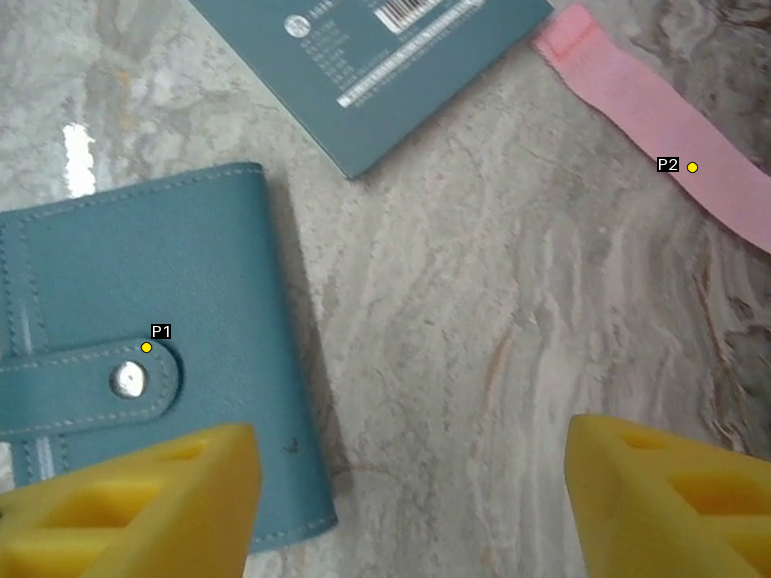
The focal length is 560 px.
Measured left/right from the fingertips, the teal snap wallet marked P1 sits 70 millimetres to the left.
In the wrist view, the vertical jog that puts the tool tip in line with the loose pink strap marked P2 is 9 millimetres up.
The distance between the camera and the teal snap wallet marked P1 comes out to 149 millimetres.
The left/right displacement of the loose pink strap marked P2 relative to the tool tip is 99 millimetres to the right.
